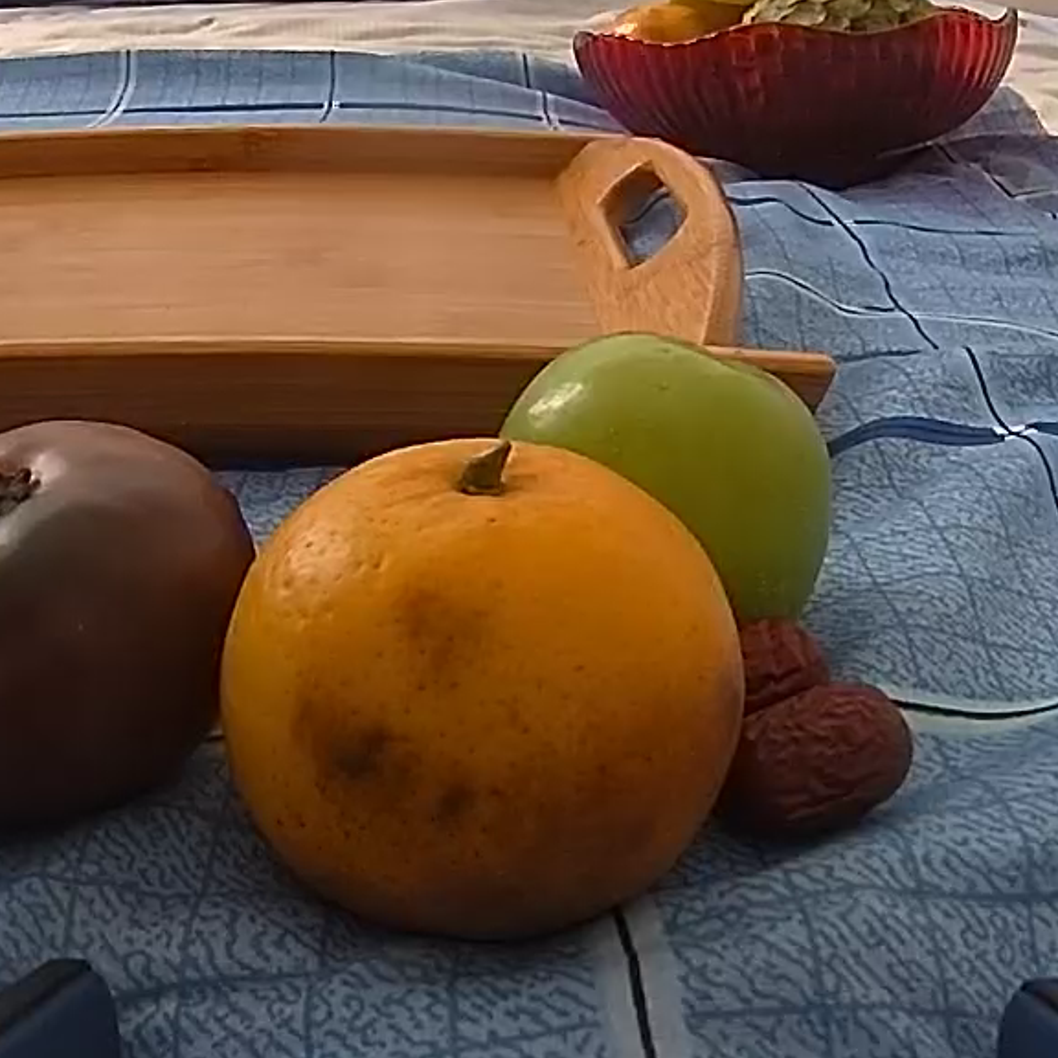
what move in the camera's directions, left/right, up/down and forward/back, gets the green fruit located at (691, 423) to where the small orange fruit located at (476, 689) is?
left by 1.2 inches / down by 1.6 inches / back by 2.5 inches
Would the gripper, opening to 1 inch, be too small for the small orange fruit located at (476, 689)?
yes
